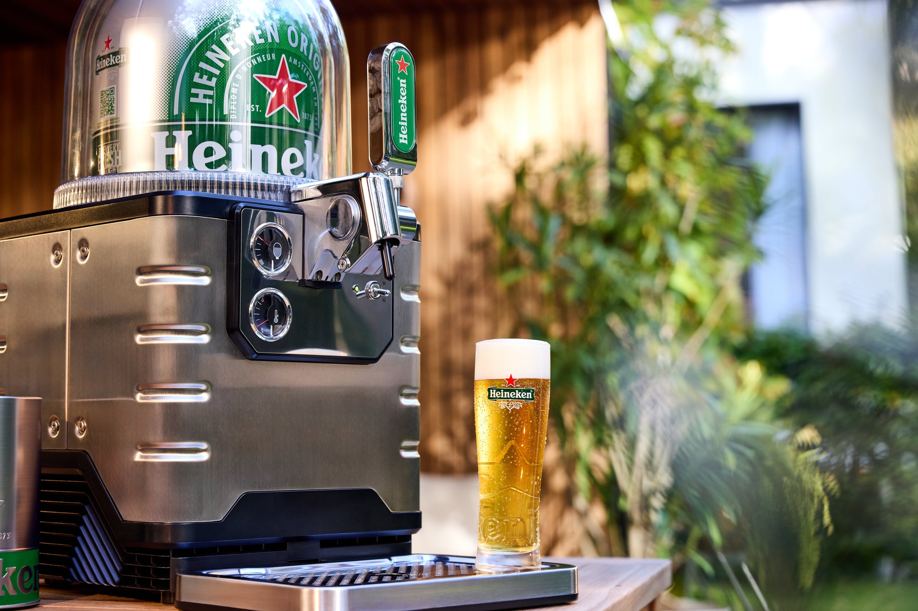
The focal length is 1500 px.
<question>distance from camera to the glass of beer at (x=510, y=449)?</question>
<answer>That's 1142 mm.</answer>
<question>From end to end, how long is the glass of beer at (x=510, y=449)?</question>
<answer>Around 176 mm, longest side.</answer>
